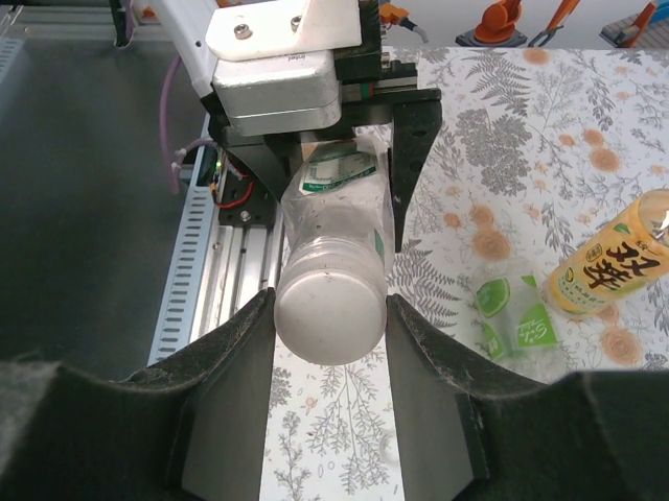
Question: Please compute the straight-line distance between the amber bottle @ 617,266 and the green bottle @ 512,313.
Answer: Approx. 99 millimeters

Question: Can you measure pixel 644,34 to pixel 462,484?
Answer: Approx. 928 millimeters

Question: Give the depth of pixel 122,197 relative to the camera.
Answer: Approx. 541 millimeters

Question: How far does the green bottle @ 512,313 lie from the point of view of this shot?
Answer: Approx. 404 millimeters

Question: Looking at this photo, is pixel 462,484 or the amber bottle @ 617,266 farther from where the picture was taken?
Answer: The amber bottle @ 617,266

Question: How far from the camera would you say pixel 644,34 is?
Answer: Approx. 715 millimeters

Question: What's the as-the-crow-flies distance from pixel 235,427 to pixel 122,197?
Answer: Approx. 534 millimeters

